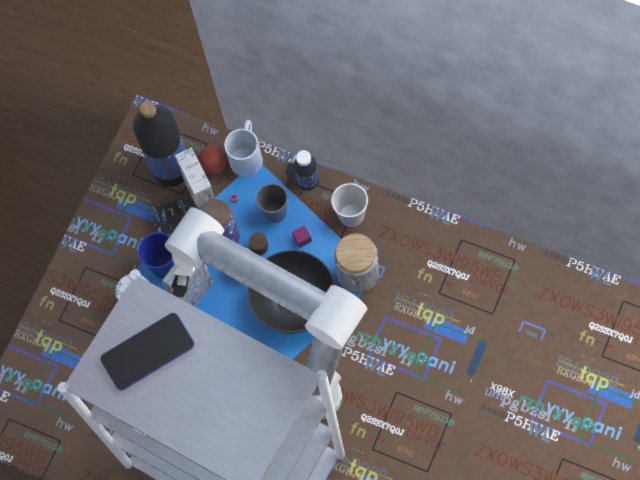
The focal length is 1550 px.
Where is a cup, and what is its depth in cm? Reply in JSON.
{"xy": [156, 254], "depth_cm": 331.1}
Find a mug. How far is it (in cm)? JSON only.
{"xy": [243, 151], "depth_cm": 339.4}
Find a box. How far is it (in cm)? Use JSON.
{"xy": [194, 177], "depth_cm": 319.4}
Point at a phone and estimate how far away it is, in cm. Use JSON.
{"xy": [147, 351], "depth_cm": 260.7}
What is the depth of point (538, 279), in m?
3.255
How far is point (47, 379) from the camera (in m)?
3.249
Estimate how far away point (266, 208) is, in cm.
333.9
